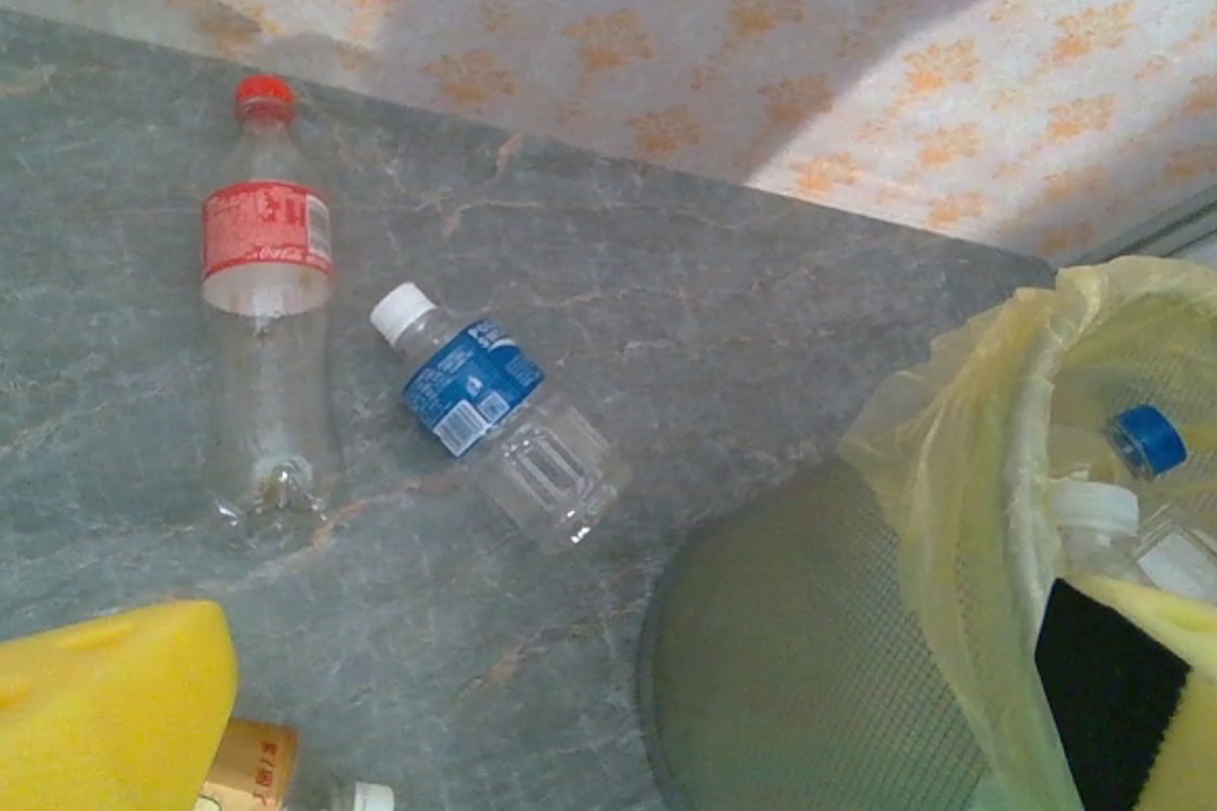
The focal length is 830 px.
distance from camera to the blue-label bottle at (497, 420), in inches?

16.2 inches

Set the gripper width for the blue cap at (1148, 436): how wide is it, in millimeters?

29 millimeters

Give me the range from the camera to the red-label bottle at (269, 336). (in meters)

0.395 meters

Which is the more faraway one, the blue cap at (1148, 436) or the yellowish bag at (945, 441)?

the blue cap

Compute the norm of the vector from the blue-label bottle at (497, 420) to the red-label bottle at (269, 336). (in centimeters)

11.7 centimeters

